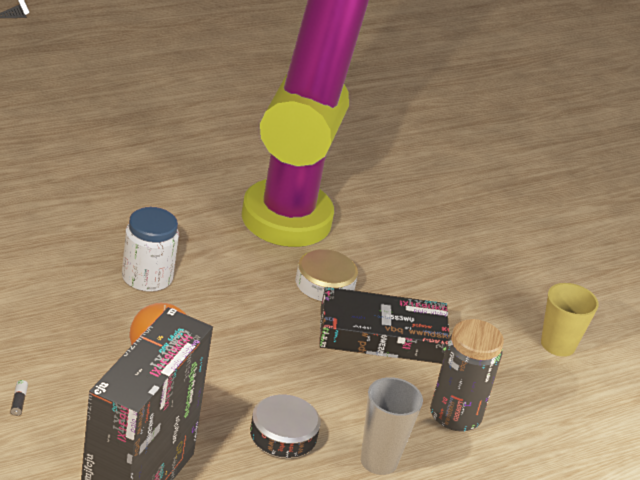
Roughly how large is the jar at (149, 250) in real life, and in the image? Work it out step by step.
Physical size ≈ 11.5 cm
Edge pixels: (144, 290), (155, 207)
Size in pixels = sqrt((155 - 144)^2 + (290 - 207)^2) = 84 px
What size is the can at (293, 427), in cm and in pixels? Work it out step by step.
Physical size ≈ 8.4 cm
Edge pixels: (252, 419), (318, 433)
Size in pixels = sqrt((318 - 252)^2 + (433 - 419)^2) = 67 px
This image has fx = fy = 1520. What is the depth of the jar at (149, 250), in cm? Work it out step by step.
Distance from the camera = focal length * physical size / size in pixels = 1520 * 11.5 / 84 = 208.1 cm
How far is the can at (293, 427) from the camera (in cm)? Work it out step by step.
Distance from the camera = focal length * physical size / size in pixels = 1520 * 8.4 / 67 = 190.6 cm
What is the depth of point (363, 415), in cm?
195.8
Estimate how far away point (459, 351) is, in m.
1.891
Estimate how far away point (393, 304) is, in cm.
209.0
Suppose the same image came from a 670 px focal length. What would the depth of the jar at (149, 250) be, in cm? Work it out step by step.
Distance from the camera = focal length * physical size / size in pixels = 670 * 11.5 / 84 = 91.7 cm
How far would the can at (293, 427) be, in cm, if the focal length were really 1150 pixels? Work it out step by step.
Distance from the camera = focal length * physical size / size in pixels = 1150 * 8.4 / 67 = 144.2 cm
